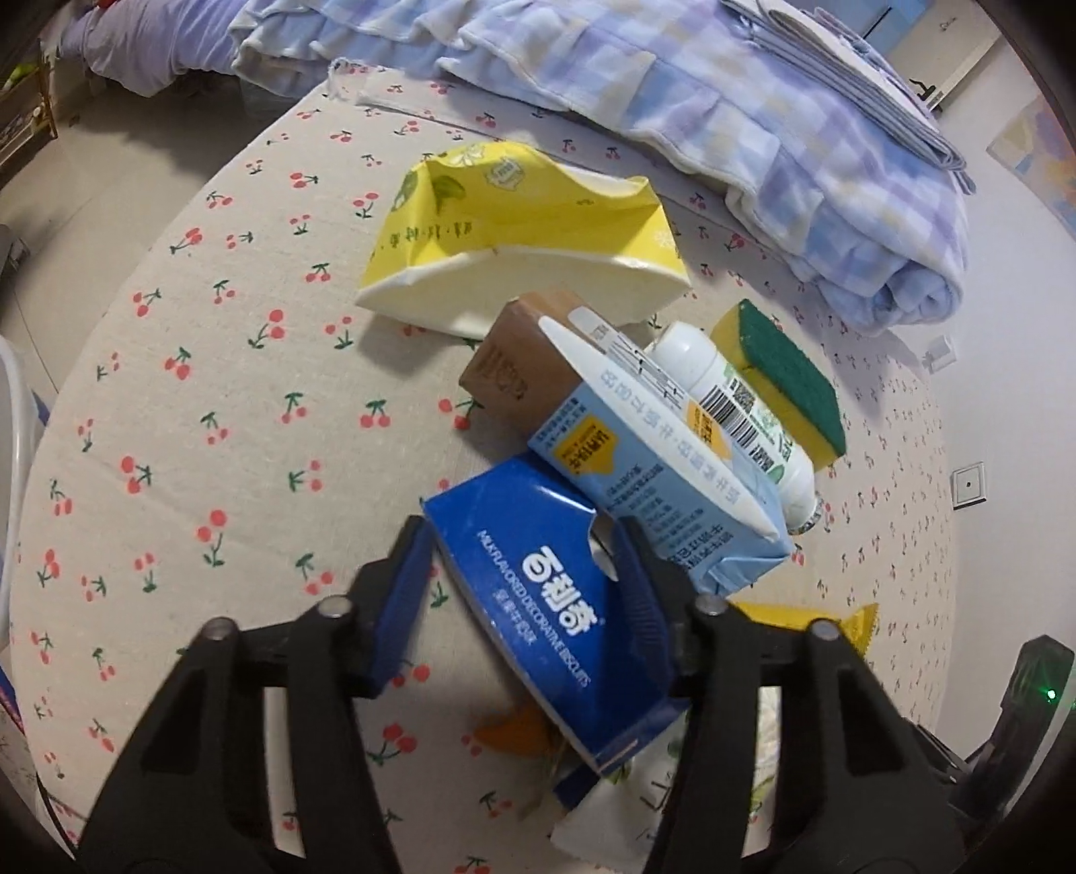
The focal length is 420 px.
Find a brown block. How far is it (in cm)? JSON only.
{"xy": [518, 370], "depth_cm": 10.9}
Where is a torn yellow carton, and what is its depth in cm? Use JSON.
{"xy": [510, 220], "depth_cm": 13.7}
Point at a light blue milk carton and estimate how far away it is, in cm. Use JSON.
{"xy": [658, 471], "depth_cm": 10.4}
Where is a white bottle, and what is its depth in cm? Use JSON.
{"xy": [733, 404], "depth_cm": 14.8}
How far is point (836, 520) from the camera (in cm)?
20.1
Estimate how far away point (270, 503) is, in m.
0.116
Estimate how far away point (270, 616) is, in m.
0.103
